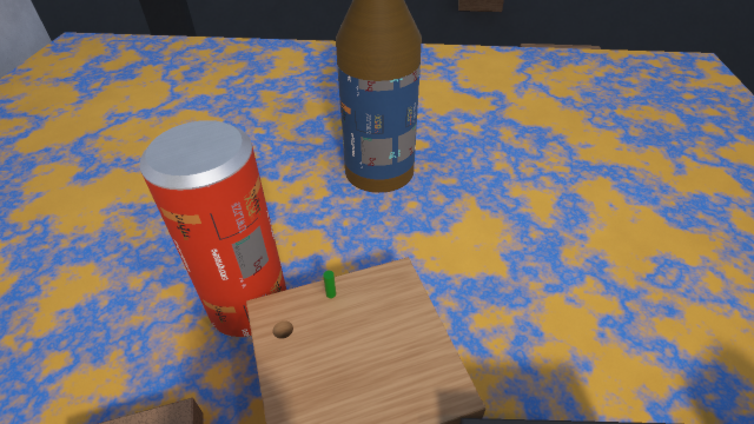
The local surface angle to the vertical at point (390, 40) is 28°.
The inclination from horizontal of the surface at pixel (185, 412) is 2°.
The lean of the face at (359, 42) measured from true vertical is 28°.
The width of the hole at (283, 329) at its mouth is 0.4 inches.
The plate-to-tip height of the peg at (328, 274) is 0.7 inches.
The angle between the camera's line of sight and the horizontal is 44°.
